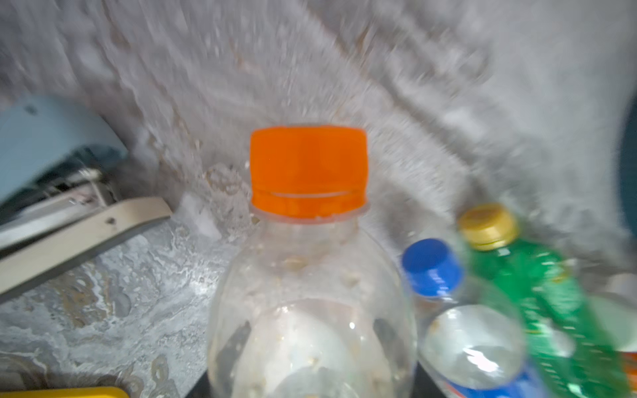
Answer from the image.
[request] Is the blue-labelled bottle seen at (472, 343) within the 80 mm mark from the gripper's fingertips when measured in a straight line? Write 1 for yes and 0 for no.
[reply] 0
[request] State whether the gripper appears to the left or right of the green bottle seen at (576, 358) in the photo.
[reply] left
